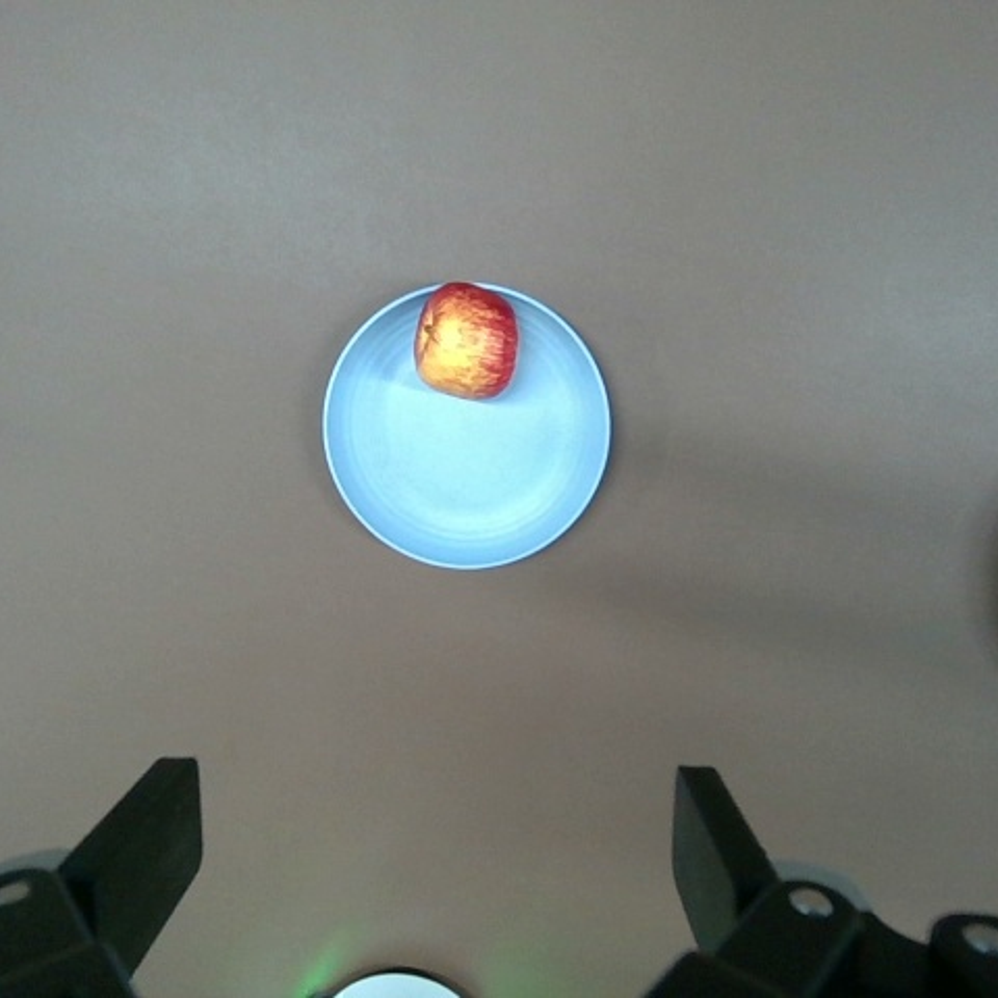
**Question:** In image space from the wrist cam, does the gripper go up or down toward the apple at (466, 344)?
**Answer:** Up

**Question:** Measured only along the gripper's pointing direction, how far away from the fingertips is the apple at (466, 344), in cm?
**Answer:** 35.9 cm

**Question:** wrist camera vertical offset from the tool axis to the blue plate at (466, 483)
Give it in cm.
**Answer:** 4.3 cm up

**Question:** Forward gap along the approach axis between gripper tips and the blue plate at (466, 483), in cm?
**Answer:** 43.3 cm

